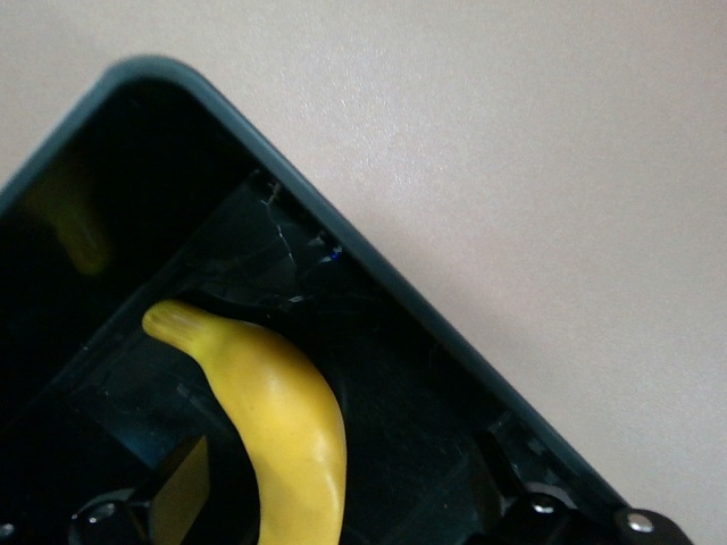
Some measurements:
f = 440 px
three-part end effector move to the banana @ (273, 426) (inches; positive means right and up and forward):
-1.0, +0.2, +0.1
